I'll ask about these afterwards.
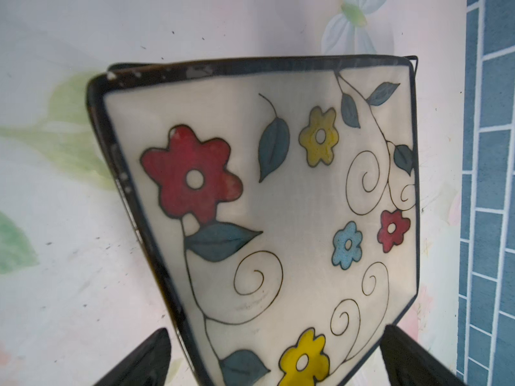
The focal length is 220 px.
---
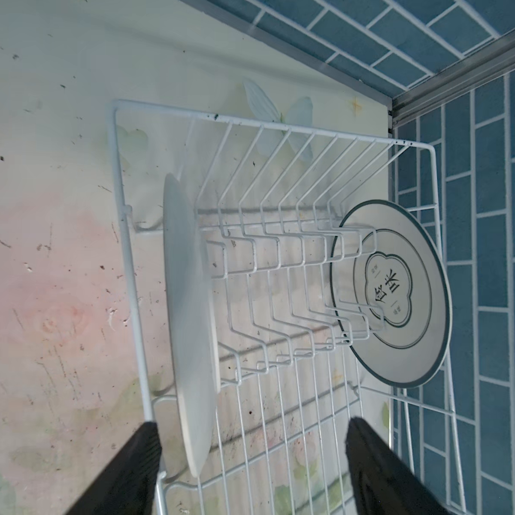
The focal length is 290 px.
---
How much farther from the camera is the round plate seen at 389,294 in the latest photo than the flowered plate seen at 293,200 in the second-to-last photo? 175 millimeters
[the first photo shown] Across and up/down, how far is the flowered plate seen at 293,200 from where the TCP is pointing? Right by 12 millimeters / up by 33 millimeters
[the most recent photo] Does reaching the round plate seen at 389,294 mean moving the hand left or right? Right
